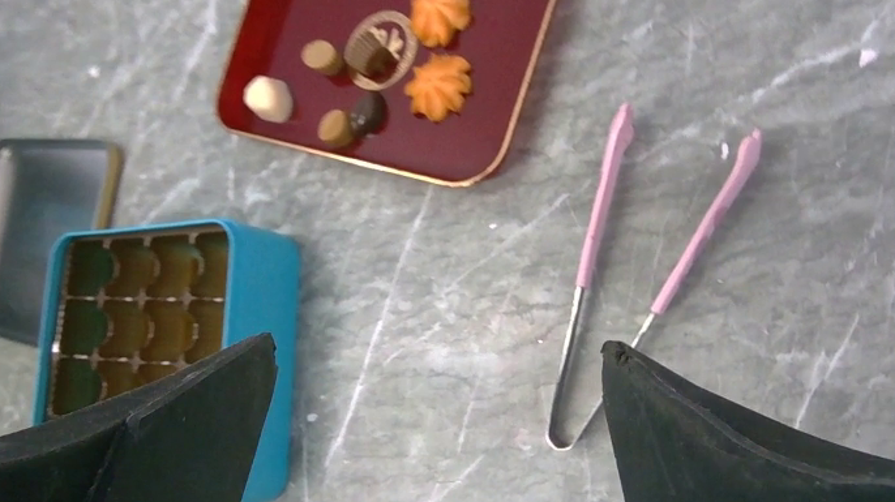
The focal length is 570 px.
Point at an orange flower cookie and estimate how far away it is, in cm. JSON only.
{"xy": [439, 86], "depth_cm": 34.6}
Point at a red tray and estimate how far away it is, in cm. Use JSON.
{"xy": [312, 4], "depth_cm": 41.9}
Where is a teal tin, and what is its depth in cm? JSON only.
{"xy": [162, 291], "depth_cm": 38.6}
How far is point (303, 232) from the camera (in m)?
0.394
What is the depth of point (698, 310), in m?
0.284
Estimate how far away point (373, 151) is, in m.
0.376
